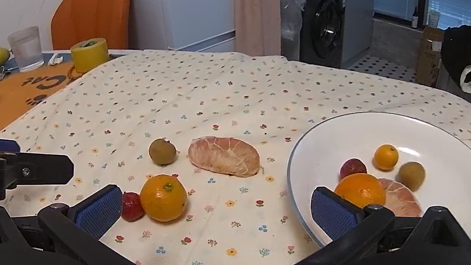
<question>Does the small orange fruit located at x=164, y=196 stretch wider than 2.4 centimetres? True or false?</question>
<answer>true</answer>
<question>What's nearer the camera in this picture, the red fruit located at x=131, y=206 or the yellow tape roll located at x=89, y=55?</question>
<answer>The red fruit is closest.</answer>
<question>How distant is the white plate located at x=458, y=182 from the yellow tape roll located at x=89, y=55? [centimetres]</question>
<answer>Looks like 62.1 centimetres.</answer>
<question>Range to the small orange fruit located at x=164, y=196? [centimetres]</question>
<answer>About 22.5 centimetres from the camera.</answer>
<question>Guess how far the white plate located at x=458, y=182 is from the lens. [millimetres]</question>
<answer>It's about 206 millimetres away.</answer>
